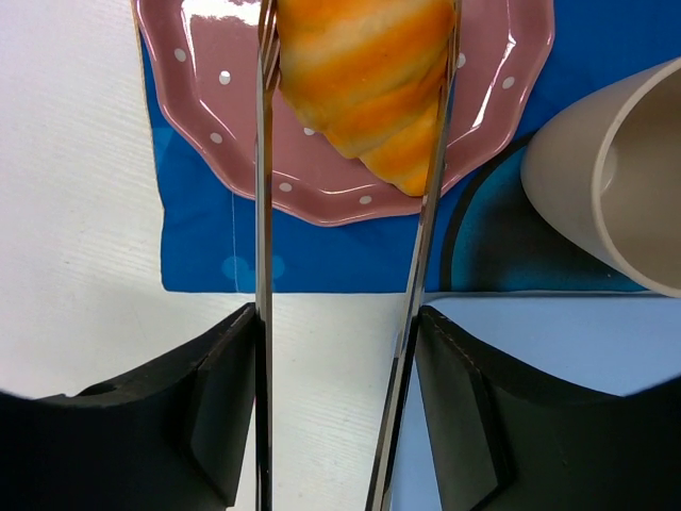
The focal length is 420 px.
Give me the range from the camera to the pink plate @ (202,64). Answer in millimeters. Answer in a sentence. The distance between the lens and the pink plate @ (202,64) is 215 mm.
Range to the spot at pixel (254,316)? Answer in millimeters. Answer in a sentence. The camera sees the spot at pixel (254,316) at a depth of 136 mm.
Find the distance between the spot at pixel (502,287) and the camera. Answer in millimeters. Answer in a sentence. The distance from the camera to the spot at pixel (502,287) comes out to 240 mm.
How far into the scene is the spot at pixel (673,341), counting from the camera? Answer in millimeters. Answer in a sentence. The z-distance from the camera to the spot at pixel (673,341) is 248 mm.
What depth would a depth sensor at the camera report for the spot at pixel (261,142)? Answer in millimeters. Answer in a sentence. Along the camera's viewing axis, the spot at pixel (261,142) is 217 mm out.
